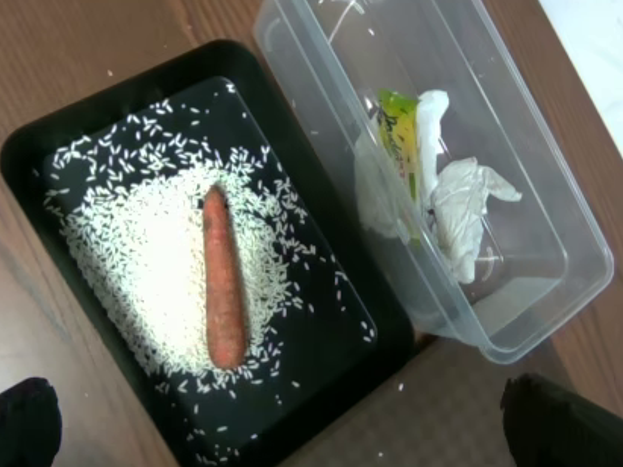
Compute the depth of the spot at pixel (493,373) in camera coordinates. In mm, please. Number only.
Answer: 439
distance camera the spot at pixel (610,8)
In mm, please. Number only.
Answer: 472
At what distance from the camera does the spot at pixel (25,170) appear (mm)? Number only.
Answer: 318
Estimate how far from the lens the spot at pixel (37,162) is. In mm, please. Number only.
Answer: 326
For the log: distance between the spot at pixel (458,205) and the spot at pixel (25,170) (mm)? Number only.
Answer: 317
Looking at this photo, would you say the spot at pixel (458,205) is nearer to the camera than the spot at pixel (15,102)?
Answer: no
Can you measure the spot at pixel (493,373) to the spot at pixel (15,102) (mm)? Number only.
Answer: 436
